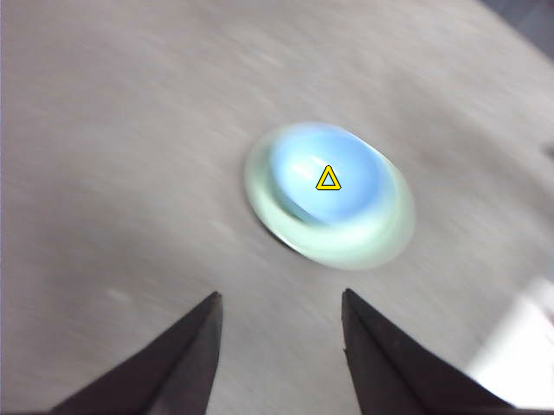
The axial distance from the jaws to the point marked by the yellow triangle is 39.1 centimetres.
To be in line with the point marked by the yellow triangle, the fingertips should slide 5.8 centimetres right.
